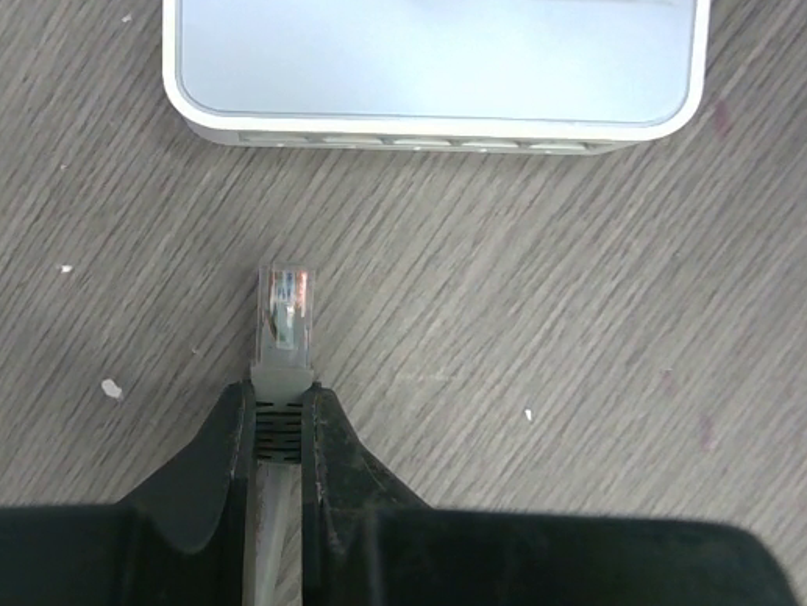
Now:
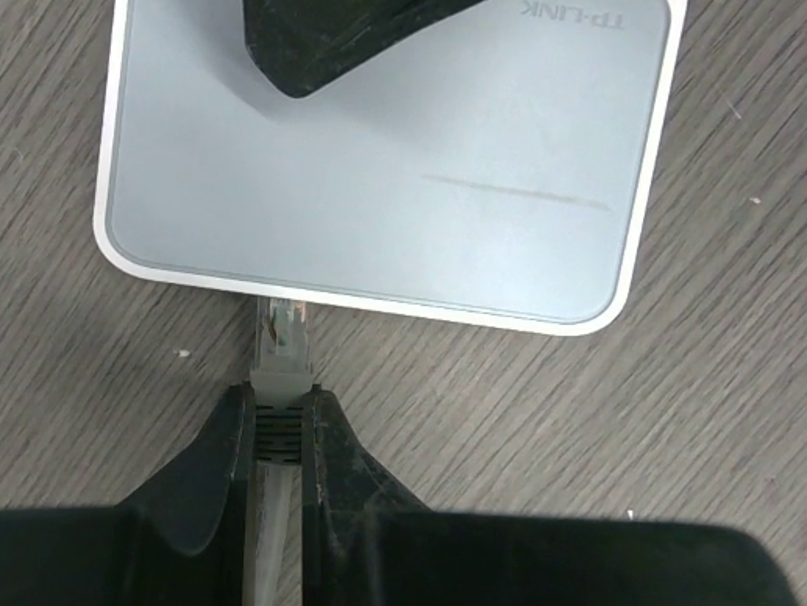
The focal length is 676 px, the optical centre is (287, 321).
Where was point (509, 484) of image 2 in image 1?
[403, 389]
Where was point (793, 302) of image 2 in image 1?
[673, 189]
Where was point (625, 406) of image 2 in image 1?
[513, 303]
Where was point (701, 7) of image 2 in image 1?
out of view
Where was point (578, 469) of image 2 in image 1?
[472, 369]
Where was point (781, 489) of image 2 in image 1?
[677, 381]
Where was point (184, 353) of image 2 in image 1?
[67, 268]
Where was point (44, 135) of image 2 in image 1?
out of view
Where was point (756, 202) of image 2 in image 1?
hidden
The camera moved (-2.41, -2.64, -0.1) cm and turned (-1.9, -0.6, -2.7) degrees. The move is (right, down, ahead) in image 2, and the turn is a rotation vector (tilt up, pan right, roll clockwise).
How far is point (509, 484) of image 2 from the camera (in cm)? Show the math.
Match in image 1: (403, 389)
Lens distortion: small
With the camera's turn undone = (403, 389) rotated by (1.9, 0.6, 2.7) degrees = (407, 372)
Disparity in y = 372 - 484 = -112 px
Pixels from centre = 372 - 321 = 51 px
Depth = (focal length * move down - pixels from centre * move ahead) / disparity = (676 * (-2.64) - 51 * (-0.1)) / (-112) = (-1784.64 - (-5.1)) / (-112) = -1779.54 / (-112) = 15.9 cm
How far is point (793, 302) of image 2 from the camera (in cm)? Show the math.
Match in image 1: (673, 189)
Lens distortion: small
With the camera's turn undone = (673, 189) rotated by (1.9, 0.6, 2.7) degrees = (691, 183)
Disparity in y = 183 - 302 = -119 px
Pixels from centre = 183 - 321 = -138 px
Depth = (focal length * move down - pixels from centre * move ahead) / disparity = (676 * (-2.64) - (-138) * (-0.1)) / (-119) = (-1784.64 - 13.8) / (-119) = -1798.44 / (-119) = 15.1 cm
